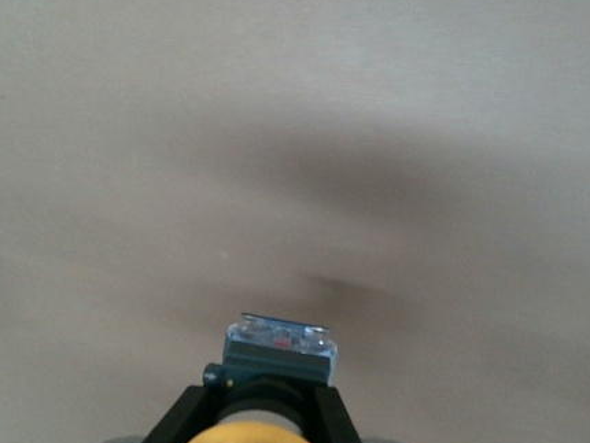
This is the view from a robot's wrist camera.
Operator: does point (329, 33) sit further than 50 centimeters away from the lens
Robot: No.
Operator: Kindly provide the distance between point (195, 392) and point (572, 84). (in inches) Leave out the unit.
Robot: 8.6
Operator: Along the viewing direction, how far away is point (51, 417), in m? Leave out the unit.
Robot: 0.332
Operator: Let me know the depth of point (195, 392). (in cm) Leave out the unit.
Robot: 15.2
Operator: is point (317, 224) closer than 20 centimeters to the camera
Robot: No.
